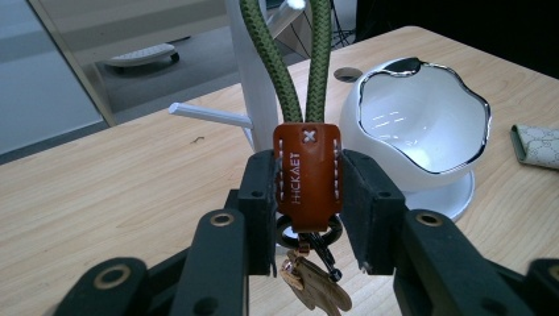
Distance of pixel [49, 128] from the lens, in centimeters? 127.5
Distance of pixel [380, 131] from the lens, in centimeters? 32.6
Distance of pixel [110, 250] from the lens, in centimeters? 27.6
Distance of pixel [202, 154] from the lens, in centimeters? 36.5
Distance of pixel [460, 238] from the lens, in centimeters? 6.3
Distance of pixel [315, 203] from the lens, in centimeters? 9.7
